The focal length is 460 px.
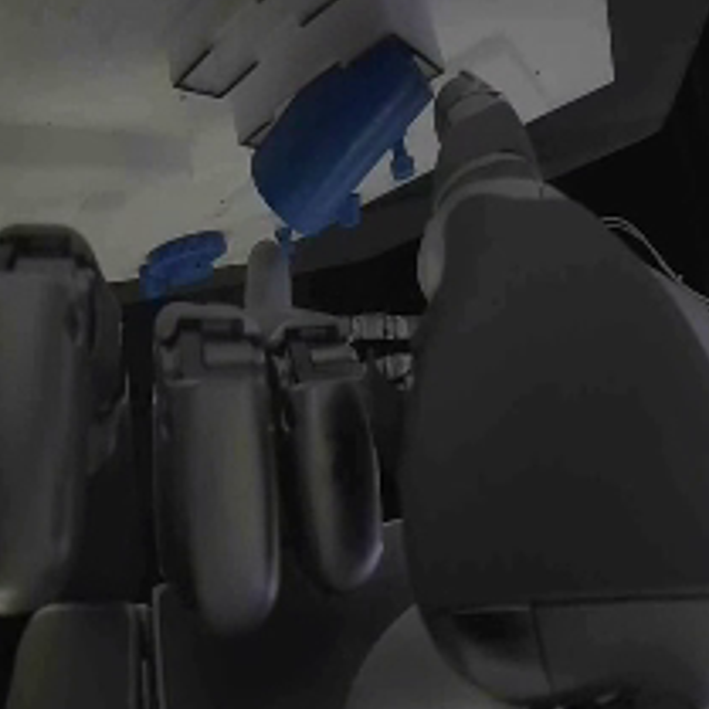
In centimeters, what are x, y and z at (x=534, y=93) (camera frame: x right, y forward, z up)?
(11.0, 24.5, 12.6)

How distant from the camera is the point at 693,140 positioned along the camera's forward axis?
3.132 feet

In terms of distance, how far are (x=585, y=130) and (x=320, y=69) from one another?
37.6 centimetres

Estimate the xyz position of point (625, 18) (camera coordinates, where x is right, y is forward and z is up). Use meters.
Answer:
(0.141, 0.181, 0.135)

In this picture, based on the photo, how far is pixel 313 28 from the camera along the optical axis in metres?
0.112

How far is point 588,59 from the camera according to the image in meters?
0.221

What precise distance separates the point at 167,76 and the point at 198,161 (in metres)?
0.071

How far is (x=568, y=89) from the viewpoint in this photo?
258 mm

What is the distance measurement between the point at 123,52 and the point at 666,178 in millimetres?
1304

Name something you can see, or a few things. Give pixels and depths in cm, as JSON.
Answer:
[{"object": "blue block", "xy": [337, 140], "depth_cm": 13.2}]

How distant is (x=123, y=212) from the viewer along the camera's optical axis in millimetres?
220

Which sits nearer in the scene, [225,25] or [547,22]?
[225,25]

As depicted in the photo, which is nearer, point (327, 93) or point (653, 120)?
point (327, 93)

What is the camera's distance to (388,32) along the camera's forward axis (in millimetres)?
114

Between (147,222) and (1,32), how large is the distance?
17.2 centimetres

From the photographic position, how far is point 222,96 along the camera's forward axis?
132mm

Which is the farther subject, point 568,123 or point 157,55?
point 568,123

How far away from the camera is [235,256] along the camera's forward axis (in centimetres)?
43.1
